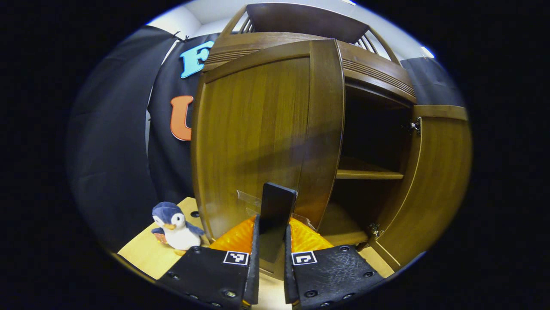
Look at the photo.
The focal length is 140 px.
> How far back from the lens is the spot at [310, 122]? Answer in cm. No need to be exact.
12 centimeters
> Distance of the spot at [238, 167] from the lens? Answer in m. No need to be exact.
0.18 meters
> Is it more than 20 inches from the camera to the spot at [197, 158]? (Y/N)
N
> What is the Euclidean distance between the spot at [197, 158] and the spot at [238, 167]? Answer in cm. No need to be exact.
11 centimeters
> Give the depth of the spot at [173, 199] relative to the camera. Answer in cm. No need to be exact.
70 centimeters
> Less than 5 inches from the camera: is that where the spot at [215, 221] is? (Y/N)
N
